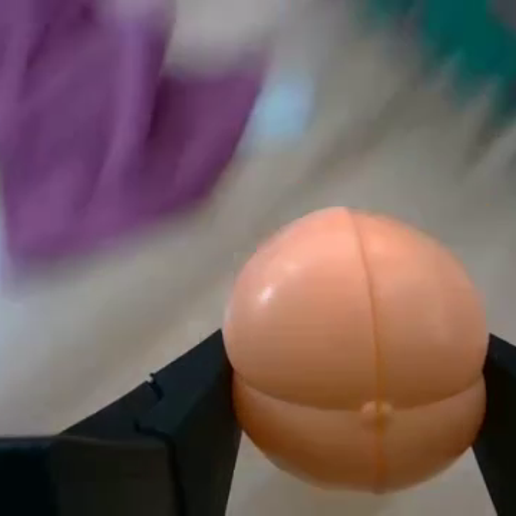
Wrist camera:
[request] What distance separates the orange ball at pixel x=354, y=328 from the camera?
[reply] The camera is 73mm from the orange ball at pixel x=354, y=328.
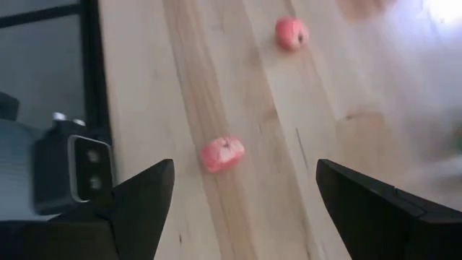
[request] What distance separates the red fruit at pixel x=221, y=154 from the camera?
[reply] The camera is 174mm from the red fruit at pixel x=221, y=154.
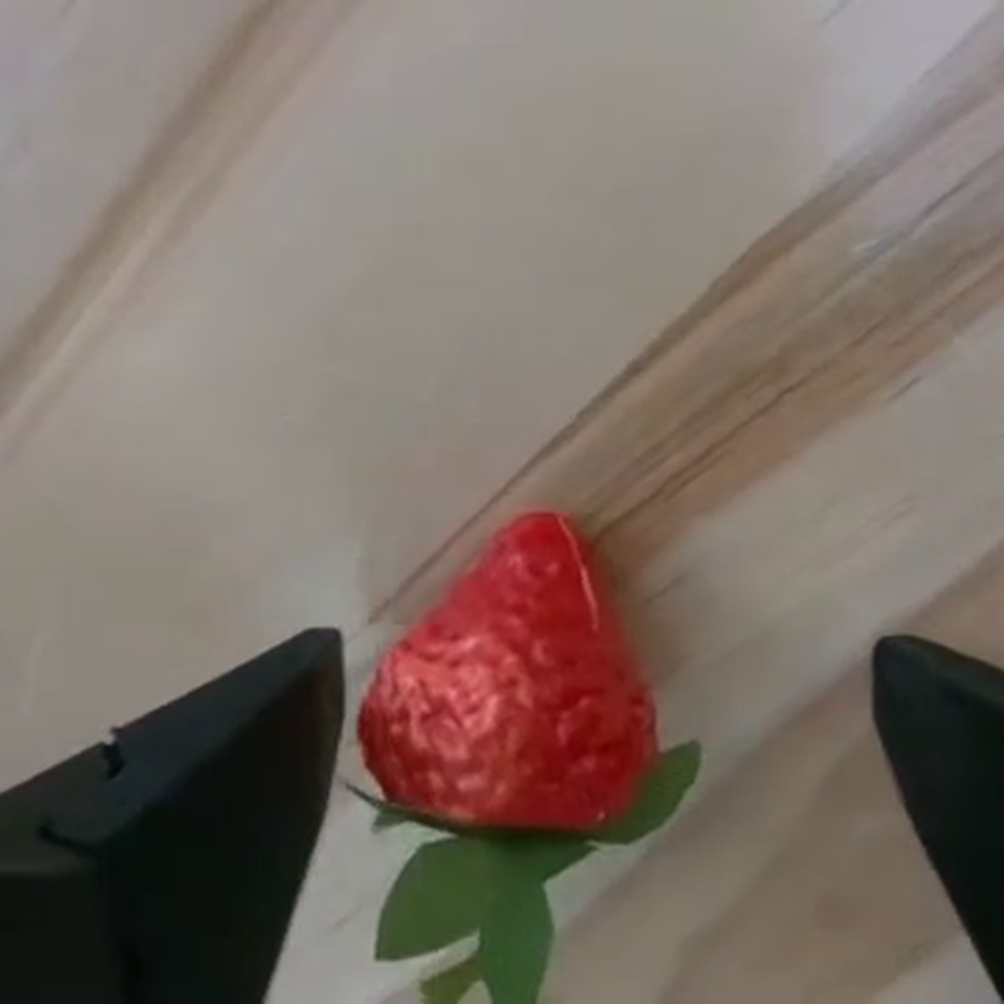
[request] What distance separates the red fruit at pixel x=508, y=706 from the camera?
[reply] The camera is 90mm from the red fruit at pixel x=508, y=706.
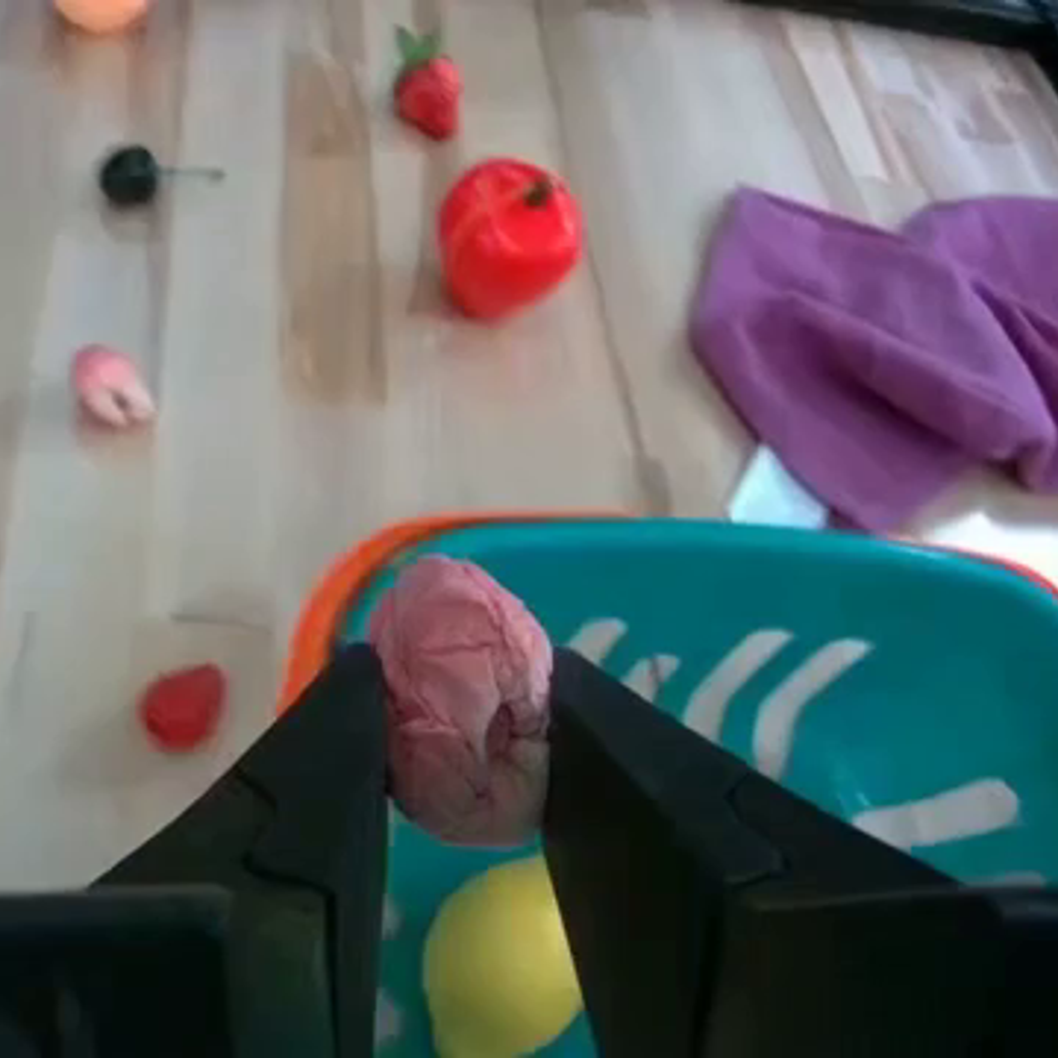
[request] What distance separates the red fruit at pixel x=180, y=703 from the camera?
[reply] The camera is 282mm from the red fruit at pixel x=180, y=703.
